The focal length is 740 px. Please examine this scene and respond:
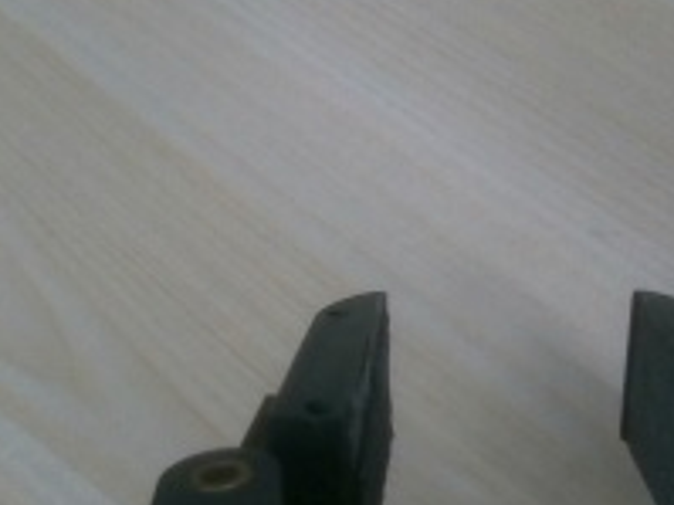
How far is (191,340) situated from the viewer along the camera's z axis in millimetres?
142

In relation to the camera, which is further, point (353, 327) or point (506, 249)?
point (506, 249)

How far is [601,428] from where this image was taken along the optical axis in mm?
120

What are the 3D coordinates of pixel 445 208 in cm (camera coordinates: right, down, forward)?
(2.1, -0.8, 13.8)

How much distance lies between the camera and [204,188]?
15.1 cm

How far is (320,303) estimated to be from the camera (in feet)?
0.452

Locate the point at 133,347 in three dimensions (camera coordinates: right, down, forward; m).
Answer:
(-0.037, 0.018, 0.144)

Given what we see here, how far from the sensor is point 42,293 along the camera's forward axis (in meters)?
0.153

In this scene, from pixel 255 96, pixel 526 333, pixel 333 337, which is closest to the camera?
pixel 333 337

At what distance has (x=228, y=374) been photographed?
0.453 ft

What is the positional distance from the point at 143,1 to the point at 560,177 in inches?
3.92

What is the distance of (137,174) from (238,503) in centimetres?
10.5

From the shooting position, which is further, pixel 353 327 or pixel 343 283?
pixel 343 283

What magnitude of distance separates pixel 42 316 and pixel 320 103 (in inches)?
2.68

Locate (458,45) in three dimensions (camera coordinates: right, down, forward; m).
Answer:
(0.025, -0.041, 0.147)

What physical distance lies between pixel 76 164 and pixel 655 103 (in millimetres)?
116

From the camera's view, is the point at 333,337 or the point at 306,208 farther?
the point at 306,208

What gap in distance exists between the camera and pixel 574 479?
0.389 ft

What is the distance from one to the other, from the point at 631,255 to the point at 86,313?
0.340ft

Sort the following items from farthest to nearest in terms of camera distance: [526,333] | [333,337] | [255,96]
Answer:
[255,96]
[526,333]
[333,337]

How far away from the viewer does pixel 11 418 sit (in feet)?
0.478

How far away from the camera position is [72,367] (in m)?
0.146

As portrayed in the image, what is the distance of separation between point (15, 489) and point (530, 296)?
0.101 metres
